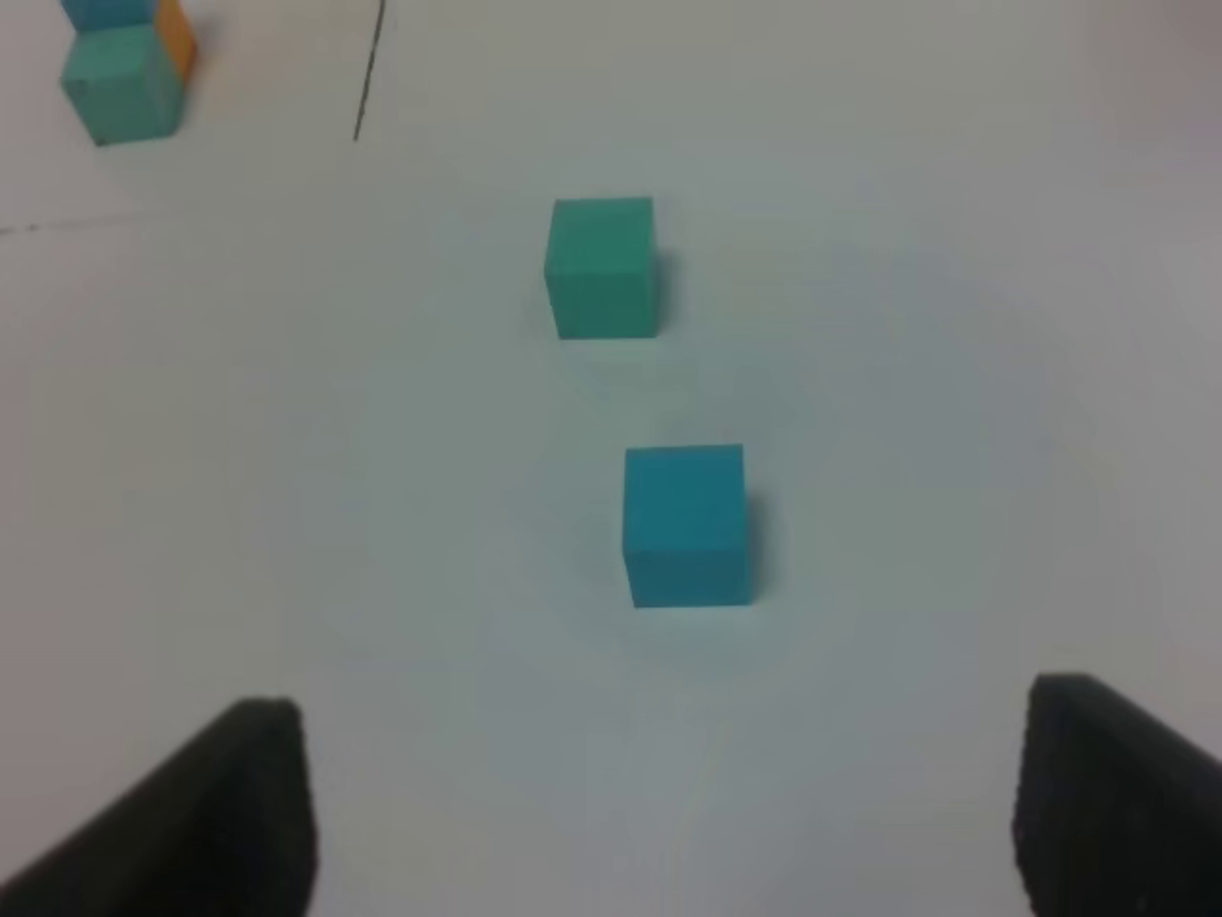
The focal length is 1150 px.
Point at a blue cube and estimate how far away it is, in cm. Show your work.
Position in the image: (684, 495)
Edge pixels: (683, 448), (688, 607)
Span in pixels = sqrt((688 - 683)^2 + (607 - 448)^2) = 159 px
True span: about 5.2 cm
Distance = focal length * true span / span in pixels = 1150 * 5.2 / 159 = 37.6 cm
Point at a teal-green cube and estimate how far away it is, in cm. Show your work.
Position in the image: (600, 272)
Edge pixels: (601, 199), (601, 337)
Span in pixels = 337 - 199 = 138 px
True span: about 5.2 cm
Distance = focal length * true span / span in pixels = 1150 * 5.2 / 138 = 43.3 cm
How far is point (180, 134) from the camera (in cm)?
55.6
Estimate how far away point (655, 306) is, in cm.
44.6
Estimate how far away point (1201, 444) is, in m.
0.403
